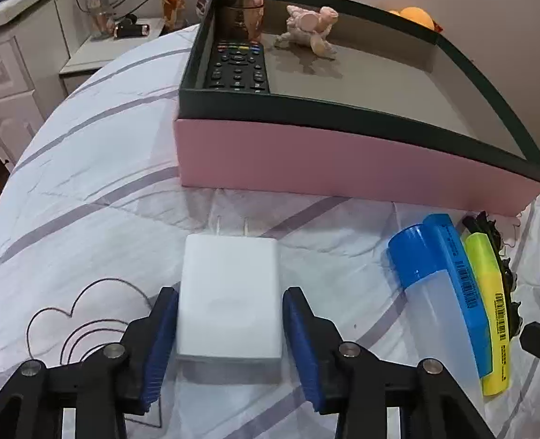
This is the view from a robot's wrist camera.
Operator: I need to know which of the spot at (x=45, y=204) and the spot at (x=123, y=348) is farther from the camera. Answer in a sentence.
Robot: The more distant is the spot at (x=45, y=204).
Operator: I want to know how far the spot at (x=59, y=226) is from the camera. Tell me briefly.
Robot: Maybe 118 millimetres.
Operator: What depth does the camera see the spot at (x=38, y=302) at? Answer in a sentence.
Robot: The spot at (x=38, y=302) sits about 96 millimetres away.
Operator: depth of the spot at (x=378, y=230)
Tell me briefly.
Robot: Estimated at 155 millimetres.
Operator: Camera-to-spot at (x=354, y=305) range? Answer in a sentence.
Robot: The camera is 129 millimetres from the spot at (x=354, y=305).
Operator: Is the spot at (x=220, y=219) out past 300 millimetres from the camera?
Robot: no
